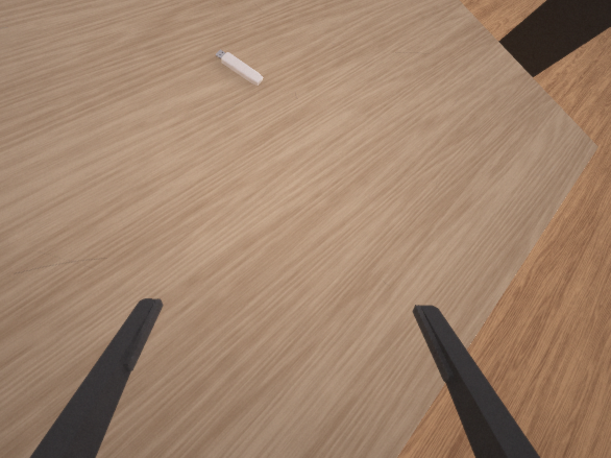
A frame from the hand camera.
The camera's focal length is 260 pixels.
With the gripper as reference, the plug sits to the left.
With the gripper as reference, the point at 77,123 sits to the left.
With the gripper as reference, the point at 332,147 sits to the right.
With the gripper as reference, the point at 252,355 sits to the left.
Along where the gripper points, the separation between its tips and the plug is nineteen centimetres.
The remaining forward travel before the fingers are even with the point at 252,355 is two centimetres.
